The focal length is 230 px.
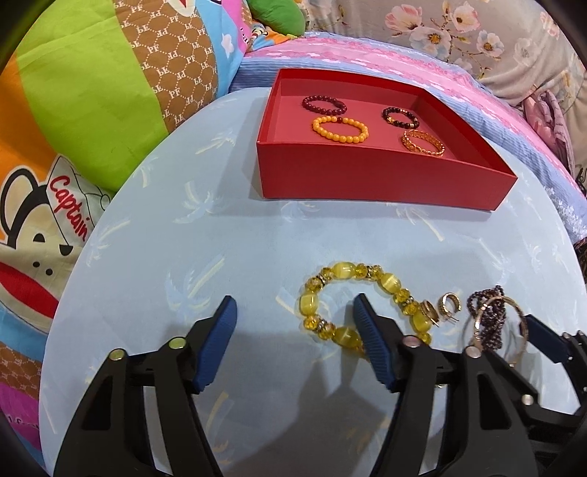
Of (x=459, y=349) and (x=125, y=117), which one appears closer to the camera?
(x=459, y=349)

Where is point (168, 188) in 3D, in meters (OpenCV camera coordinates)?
(-0.111, -0.045, 0.175)

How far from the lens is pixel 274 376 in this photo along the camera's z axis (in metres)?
0.100

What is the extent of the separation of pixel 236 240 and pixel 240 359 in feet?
0.247

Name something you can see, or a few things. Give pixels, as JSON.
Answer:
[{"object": "yellow bead bracelet", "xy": [345, 273]}]

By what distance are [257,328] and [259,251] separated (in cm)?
4.9

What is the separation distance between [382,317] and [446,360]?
3.7cm

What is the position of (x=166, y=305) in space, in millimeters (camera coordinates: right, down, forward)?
(-78, 41, 118)

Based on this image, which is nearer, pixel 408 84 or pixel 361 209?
pixel 361 209

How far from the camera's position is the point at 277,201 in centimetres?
16.7

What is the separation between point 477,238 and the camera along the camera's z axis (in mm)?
150

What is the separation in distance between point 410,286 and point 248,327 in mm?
102

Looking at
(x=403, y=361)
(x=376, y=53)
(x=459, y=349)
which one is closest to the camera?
(x=403, y=361)

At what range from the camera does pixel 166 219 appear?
155 mm

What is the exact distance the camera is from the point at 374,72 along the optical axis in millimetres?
329

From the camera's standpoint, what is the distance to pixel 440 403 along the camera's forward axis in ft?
0.276

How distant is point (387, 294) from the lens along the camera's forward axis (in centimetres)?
12.6

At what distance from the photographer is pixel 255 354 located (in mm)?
107
